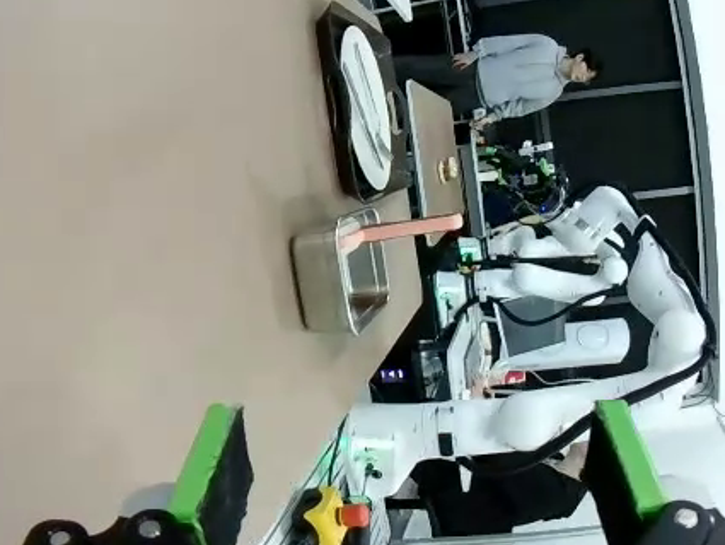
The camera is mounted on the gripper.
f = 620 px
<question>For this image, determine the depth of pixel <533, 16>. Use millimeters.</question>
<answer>3630</answer>
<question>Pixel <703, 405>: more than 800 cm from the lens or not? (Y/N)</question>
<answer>N</answer>
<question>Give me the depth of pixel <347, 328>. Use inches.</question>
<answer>25.0</answer>
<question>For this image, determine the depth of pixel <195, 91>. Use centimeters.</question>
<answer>46.9</answer>
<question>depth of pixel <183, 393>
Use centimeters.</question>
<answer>41.3</answer>
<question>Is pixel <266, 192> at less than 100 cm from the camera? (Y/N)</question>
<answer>Y</answer>
